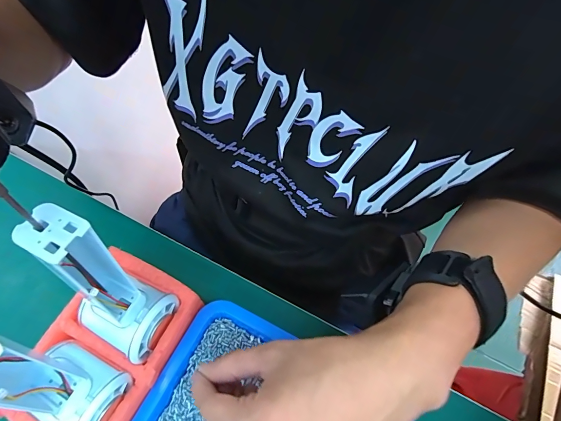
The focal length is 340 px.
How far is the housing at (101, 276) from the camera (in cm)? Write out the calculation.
Endpoints: (16, 225), (156, 343)
Physical span: about 11.8 cm
Span in the image = sqrt((156 - 16)^2 + (343 - 225)^2) = 183 px
Depth = focal length * physical span / span in the image = 340 * 11.8 / 183 = 21.9 cm
